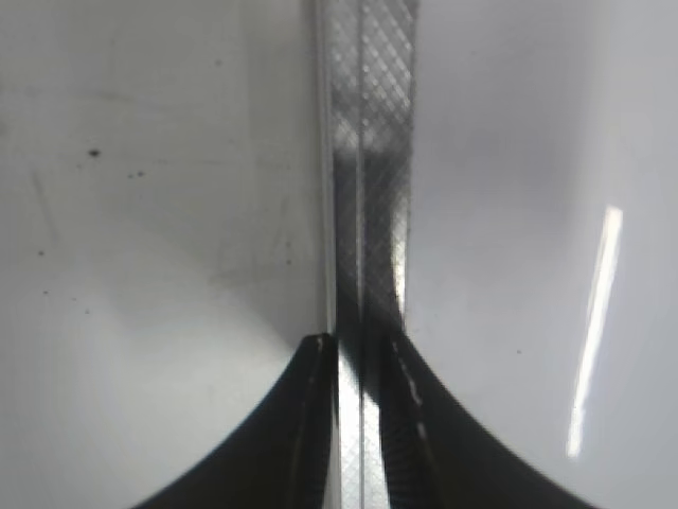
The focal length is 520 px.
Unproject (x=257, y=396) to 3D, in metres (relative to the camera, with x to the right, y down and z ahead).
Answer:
(-0.021, 0.040, 0.132)

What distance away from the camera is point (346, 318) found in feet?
0.396

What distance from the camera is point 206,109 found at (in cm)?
10.2

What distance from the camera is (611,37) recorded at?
4.25 inches

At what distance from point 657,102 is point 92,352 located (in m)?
0.139

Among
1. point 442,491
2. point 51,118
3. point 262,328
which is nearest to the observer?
point 442,491

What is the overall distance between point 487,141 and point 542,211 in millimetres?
23

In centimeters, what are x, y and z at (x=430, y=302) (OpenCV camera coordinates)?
(2.2, 1.6, 12.6)

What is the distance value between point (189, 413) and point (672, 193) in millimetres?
132

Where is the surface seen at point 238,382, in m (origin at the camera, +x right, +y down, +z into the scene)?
(-0.025, 0.036, 0.130)

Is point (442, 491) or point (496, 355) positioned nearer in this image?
point (442, 491)

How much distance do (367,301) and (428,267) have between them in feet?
0.055

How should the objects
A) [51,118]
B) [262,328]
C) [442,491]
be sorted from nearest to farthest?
[442,491], [51,118], [262,328]

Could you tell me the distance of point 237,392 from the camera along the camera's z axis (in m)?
0.131

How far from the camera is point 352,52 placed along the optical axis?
0.336ft

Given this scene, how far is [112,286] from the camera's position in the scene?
11.5cm

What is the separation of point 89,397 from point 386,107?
0.313 feet

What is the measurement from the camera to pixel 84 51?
0.096 metres

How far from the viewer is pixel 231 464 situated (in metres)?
0.070

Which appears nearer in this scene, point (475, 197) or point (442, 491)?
point (442, 491)

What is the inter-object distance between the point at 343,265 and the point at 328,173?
0.021 meters

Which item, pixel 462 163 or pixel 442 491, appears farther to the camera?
pixel 462 163

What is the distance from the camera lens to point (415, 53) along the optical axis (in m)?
0.104
